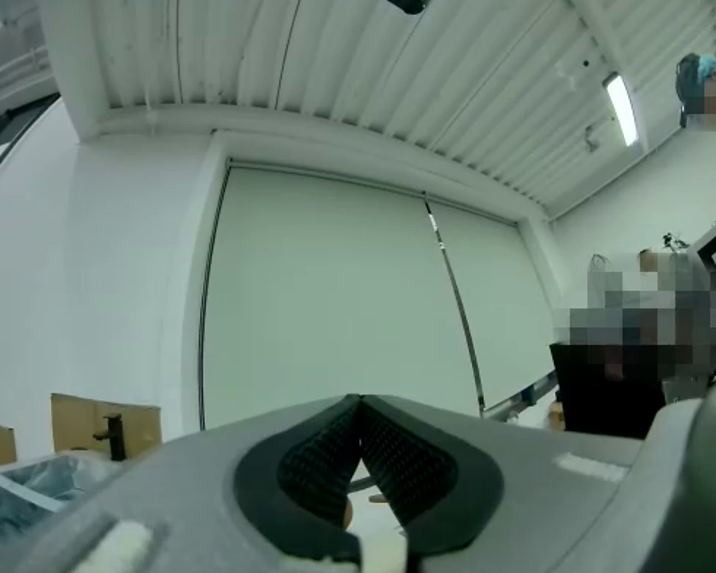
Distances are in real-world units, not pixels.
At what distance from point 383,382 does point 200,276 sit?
1.16 meters

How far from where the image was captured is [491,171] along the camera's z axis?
2.32 meters

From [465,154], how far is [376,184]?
114.9 centimetres

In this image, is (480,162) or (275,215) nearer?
(275,215)

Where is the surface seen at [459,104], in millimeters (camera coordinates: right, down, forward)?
(898, -1614, 1535)

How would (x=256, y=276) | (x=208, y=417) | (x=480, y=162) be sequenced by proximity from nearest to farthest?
(x=208, y=417)
(x=256, y=276)
(x=480, y=162)

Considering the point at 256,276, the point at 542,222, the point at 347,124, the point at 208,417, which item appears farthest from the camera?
the point at 542,222

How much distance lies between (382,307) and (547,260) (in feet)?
8.49

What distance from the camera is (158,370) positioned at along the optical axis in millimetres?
658

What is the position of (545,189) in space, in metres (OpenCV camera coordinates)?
(2.878, -1.506, 2.640)

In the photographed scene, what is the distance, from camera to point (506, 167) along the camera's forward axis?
225.6 centimetres

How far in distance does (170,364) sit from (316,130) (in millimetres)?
1774

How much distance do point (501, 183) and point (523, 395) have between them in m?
2.57

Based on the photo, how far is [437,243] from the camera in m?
1.87

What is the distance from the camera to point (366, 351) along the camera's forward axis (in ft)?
4.05

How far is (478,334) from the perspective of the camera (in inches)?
63.80

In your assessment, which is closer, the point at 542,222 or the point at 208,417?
the point at 208,417

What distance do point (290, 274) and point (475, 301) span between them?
1498 millimetres

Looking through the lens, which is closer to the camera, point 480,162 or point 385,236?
point 385,236

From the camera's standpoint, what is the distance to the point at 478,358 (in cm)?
151.9

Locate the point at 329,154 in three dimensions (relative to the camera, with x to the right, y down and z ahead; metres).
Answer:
(-0.224, -1.057, 1.603)

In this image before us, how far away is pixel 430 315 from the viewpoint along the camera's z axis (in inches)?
59.47

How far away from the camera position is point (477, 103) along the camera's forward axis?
59.85 inches
